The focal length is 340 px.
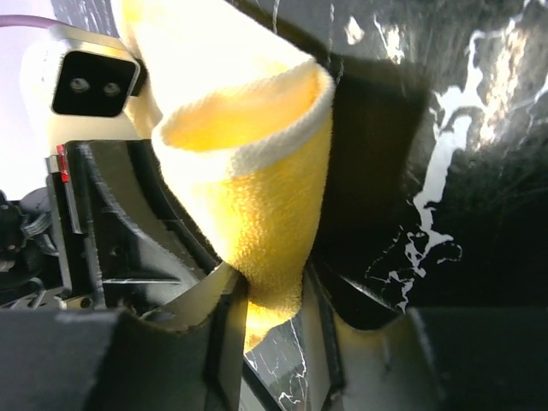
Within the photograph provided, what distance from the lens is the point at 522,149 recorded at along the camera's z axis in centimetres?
7.0

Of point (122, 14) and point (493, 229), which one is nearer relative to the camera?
point (493, 229)

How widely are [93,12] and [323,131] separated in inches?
13.43

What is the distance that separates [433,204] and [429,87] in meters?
0.031

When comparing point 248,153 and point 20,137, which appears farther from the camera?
point 20,137

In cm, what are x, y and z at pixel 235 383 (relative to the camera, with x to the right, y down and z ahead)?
(-1.2, 5.1, 9.7)

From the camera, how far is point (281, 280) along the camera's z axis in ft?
0.387

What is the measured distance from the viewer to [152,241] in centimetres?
17.0

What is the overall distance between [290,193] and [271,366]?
0.639 ft

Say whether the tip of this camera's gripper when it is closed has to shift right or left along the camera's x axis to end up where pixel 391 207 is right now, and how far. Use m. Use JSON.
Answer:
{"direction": "right", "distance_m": 0.037}

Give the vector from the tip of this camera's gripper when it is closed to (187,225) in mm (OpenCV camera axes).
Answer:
(-48, -10, 38)

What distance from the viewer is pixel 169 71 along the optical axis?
0.526 feet

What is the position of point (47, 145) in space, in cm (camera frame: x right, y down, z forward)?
(-12.8, -3.6, 18.4)

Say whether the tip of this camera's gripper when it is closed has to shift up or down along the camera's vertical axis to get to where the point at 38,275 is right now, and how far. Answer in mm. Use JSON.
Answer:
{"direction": "down", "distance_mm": 31}

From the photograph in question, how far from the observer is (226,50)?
0.125 metres

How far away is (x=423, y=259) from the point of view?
10.0 cm

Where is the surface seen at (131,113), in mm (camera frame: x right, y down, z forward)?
(-94, -62, 214)

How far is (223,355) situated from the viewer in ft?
0.244

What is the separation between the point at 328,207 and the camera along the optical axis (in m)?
0.129

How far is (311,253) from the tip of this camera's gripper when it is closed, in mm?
25

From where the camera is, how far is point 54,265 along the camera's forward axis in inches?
10.15

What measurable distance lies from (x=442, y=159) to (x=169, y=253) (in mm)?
133

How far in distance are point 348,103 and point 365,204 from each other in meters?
0.033

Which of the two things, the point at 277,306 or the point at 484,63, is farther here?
the point at 277,306

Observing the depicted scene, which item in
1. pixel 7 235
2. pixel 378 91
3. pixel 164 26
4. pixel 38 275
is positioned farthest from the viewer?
pixel 38 275

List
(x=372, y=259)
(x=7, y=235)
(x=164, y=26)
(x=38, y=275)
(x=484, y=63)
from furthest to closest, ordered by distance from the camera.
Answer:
(x=38, y=275) → (x=7, y=235) → (x=164, y=26) → (x=372, y=259) → (x=484, y=63)

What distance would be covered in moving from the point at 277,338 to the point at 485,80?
188 millimetres
